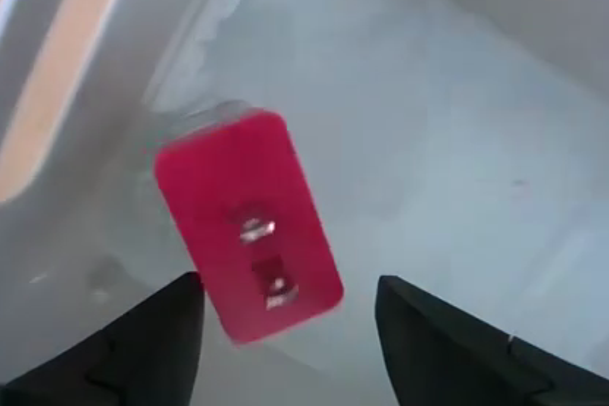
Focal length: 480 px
**Relative to the gripper, how far over to the left or right is the red plug block near column 248, row 224 in cm? Roughly is fine.**
1 cm to the left.

**For the tool to point directly at the red plug block near column 248, row 224, does it move up or down in the camera picture?**
Up.

